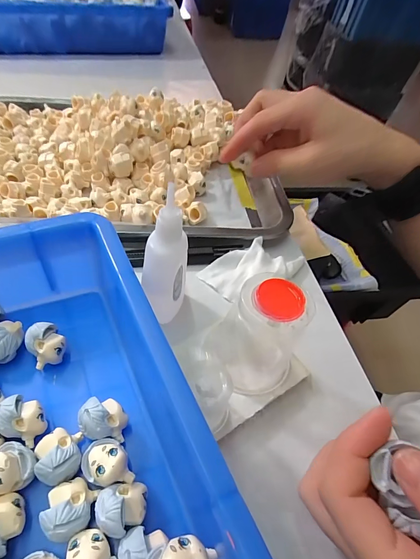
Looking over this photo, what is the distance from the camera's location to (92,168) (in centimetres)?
32.1

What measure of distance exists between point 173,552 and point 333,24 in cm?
286.3

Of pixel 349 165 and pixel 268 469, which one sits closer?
pixel 268 469

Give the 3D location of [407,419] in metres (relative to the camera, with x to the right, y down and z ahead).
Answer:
(0.222, 0.166, 0.364)

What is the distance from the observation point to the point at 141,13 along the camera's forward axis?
608mm

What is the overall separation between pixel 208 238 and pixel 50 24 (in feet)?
1.680

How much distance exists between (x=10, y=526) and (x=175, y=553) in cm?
7.9

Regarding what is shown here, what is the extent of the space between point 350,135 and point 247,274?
0.126 m

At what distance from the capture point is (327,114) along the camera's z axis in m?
0.284

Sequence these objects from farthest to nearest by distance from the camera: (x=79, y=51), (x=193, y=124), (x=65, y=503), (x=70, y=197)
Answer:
(x=79, y=51), (x=193, y=124), (x=70, y=197), (x=65, y=503)

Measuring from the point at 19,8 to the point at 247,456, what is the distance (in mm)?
703

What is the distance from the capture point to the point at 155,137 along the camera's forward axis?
0.377 metres

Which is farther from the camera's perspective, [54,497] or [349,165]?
[349,165]

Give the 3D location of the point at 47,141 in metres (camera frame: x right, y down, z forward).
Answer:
(-0.184, -0.146, 0.355)

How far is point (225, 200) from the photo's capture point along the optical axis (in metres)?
0.359

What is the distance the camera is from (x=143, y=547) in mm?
109

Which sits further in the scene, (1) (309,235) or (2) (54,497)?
(1) (309,235)

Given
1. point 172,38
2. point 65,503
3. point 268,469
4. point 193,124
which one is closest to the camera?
point 65,503

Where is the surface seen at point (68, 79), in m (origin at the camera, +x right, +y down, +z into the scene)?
(-0.239, -0.312, 0.547)

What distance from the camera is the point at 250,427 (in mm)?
184

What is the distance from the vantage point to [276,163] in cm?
31.1

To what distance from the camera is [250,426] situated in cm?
18.5

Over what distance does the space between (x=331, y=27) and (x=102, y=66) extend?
7.587 ft
